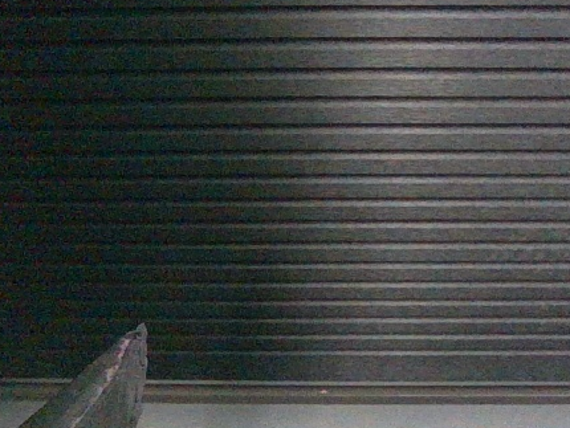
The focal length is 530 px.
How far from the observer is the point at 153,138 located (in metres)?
0.448

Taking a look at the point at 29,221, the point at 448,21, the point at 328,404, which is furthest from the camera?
the point at 328,404

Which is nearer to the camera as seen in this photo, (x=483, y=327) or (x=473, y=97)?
(x=473, y=97)

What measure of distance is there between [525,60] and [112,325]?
0.456 meters

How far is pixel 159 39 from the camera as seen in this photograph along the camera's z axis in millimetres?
411

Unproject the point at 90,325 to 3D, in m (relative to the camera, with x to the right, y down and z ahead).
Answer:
(-0.199, 0.115, 0.553)

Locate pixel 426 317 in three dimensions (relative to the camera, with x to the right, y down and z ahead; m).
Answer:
(0.144, 0.105, 0.533)

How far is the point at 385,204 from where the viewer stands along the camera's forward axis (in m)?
0.471

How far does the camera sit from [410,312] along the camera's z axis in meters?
0.527

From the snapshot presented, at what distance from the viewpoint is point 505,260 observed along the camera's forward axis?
49.4 centimetres

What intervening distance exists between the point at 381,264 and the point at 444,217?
0.246 ft

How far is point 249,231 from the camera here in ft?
1.607

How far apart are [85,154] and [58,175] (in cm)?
3.4

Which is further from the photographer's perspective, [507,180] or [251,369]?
[251,369]

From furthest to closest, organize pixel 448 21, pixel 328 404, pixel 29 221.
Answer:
pixel 328 404, pixel 29 221, pixel 448 21

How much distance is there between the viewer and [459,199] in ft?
1.536

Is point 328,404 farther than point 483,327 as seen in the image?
Yes

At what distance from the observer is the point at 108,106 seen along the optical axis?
1.438 ft

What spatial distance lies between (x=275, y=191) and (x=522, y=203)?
221 millimetres

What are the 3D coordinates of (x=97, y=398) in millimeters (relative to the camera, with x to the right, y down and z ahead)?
(-29, 28, 82)

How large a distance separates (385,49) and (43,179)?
1.019 ft

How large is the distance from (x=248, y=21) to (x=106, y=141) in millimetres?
156

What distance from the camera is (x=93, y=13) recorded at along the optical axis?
40.5 cm
